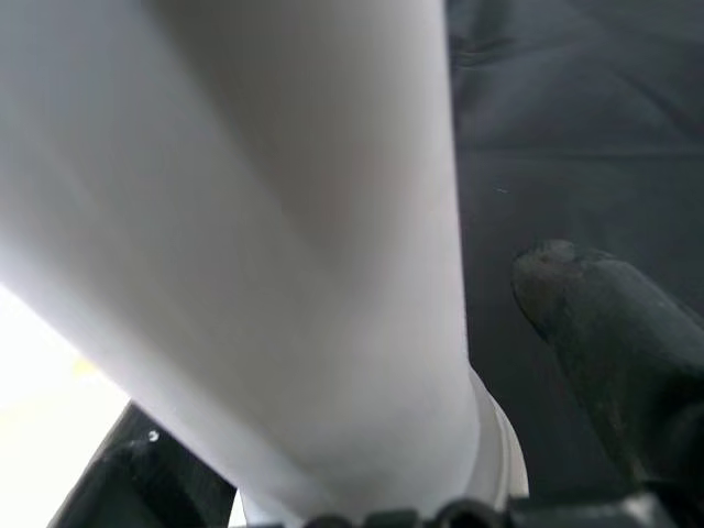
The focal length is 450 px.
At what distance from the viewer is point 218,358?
0.340 feet

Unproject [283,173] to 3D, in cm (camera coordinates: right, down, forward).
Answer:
(-1.8, -2.2, 11.6)

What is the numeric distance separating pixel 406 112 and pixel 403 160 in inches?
0.55

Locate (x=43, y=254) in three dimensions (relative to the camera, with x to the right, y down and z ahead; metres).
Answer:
(-0.048, -0.001, 0.069)

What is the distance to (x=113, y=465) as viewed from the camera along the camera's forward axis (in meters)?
0.074

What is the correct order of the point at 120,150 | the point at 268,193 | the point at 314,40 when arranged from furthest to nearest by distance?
the point at 268,193 > the point at 120,150 > the point at 314,40

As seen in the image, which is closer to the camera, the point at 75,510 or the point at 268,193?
the point at 75,510

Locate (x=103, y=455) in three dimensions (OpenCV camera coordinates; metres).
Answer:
(-0.042, 0.033, 0.075)

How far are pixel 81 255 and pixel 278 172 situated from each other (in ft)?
0.169

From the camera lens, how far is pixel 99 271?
10.4 centimetres

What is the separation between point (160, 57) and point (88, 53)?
39 mm

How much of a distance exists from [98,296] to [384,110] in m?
0.077

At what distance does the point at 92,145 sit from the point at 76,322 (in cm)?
3.4

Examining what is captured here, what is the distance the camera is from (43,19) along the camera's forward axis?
0.050 metres

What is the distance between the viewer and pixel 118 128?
0.084m

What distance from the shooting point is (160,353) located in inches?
4.13

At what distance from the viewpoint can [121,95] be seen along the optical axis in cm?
8.0

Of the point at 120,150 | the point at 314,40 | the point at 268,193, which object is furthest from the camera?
the point at 268,193

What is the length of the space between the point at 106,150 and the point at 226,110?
0.119 ft

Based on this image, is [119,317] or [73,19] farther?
[119,317]

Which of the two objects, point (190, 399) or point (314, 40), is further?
point (190, 399)

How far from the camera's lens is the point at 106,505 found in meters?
0.070

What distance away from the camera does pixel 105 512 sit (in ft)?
0.230
